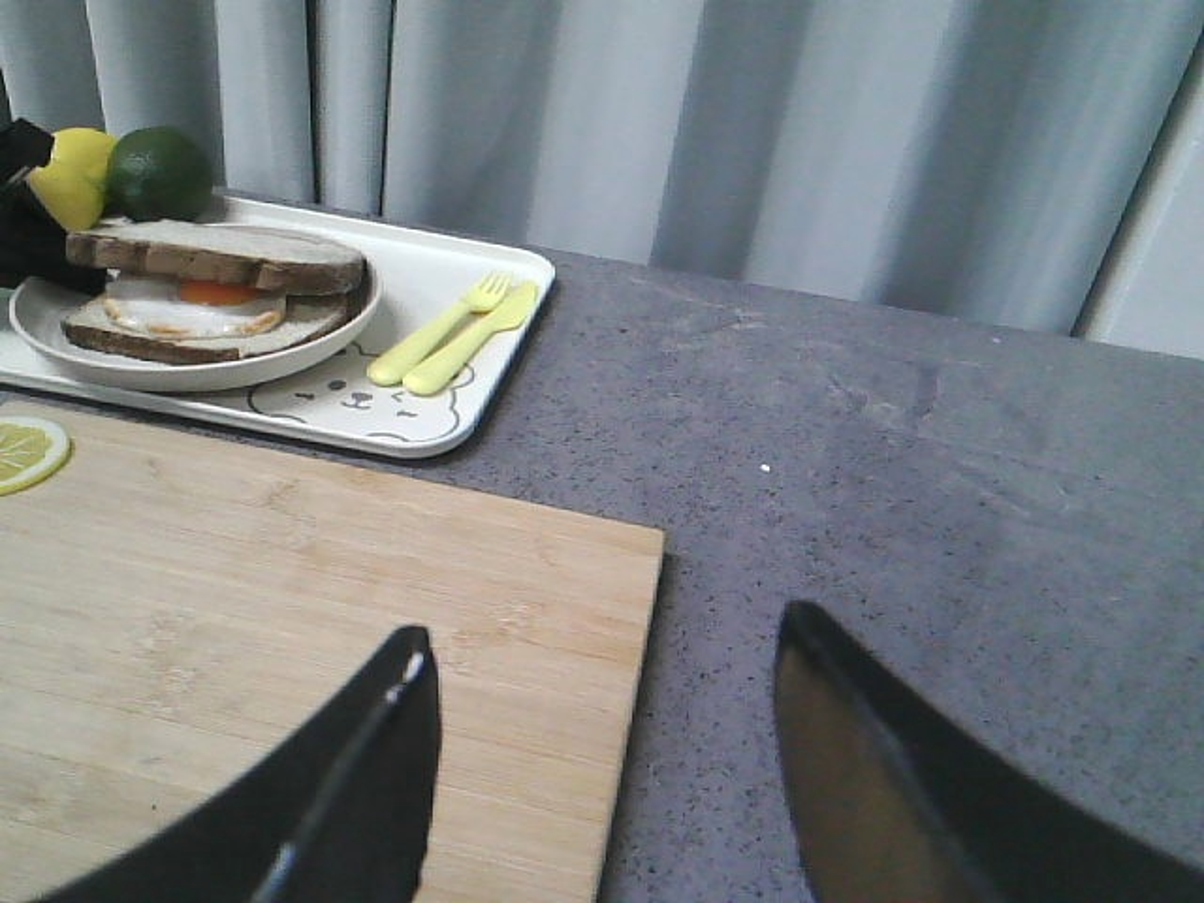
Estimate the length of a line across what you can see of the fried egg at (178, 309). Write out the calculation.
Real size ≈ 9.6 cm
Opposite edges: (102, 301), (279, 321)
Apparent size = sqrt((279 - 102)^2 + (321 - 301)^2) = 178 px
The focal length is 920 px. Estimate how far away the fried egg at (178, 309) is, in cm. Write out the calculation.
Depth = focal length * real size / apparent size = 920 * 9.6 / 178 = 49.6 cm
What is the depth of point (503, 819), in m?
0.294
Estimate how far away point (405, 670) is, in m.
0.098
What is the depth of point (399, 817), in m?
0.091
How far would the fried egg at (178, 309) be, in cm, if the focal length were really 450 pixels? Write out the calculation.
Depth = focal length * real size / apparent size = 450 * 9.6 / 178 = 24.3 cm
